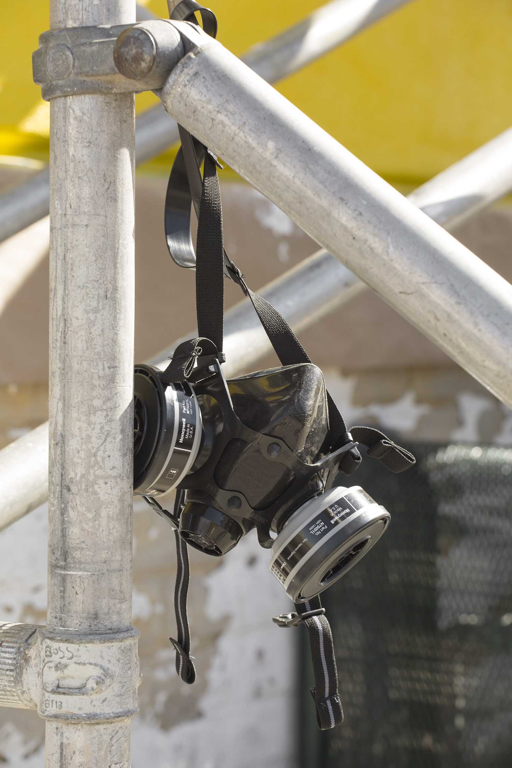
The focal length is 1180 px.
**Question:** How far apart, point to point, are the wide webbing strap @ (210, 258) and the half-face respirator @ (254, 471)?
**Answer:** They're about 13.3 centimeters apart.

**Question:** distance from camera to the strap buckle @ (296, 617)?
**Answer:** That's 75.1 centimeters.

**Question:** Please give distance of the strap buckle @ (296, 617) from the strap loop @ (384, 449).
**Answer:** Somewhere around 12.1 centimeters.

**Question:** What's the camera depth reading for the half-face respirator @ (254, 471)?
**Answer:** Depth: 71.9 centimeters.

